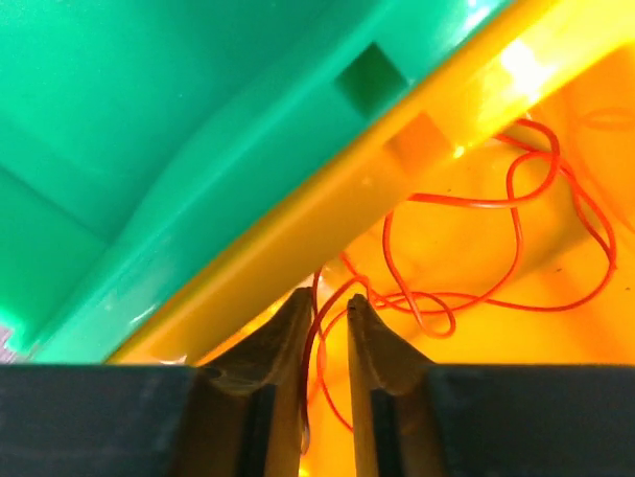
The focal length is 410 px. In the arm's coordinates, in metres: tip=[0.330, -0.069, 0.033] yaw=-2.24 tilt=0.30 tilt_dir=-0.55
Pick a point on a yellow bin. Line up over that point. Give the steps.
Yellow bin: pixel (577, 63)
Spot straight below the gripper: (330, 275)
Gap right in the image ≈ 0.033 m
Gap up in the image ≈ 0.089 m
Image right, in the arm's axes = (cos(yaw), sin(yaw)) = (cos(-2.24), sin(-2.24)) = (-0.620, -0.784)
Image up, in the arm's axes = (-sin(yaw), cos(yaw)) = (0.784, -0.620)
Move = gap right · image right + gap up · image up = 0.033 · (-0.620, -0.784) + 0.089 · (0.784, -0.620) = (0.049, -0.081) m
New position = tip + move = (0.330, -0.069) + (0.049, -0.081) = (0.379, -0.150) m
Distance to move = √(0.049² + (-0.081)²) = 0.095 m
Lined up to begin with (within 0.02 m)? 0.095 ≥ 0.02, so no
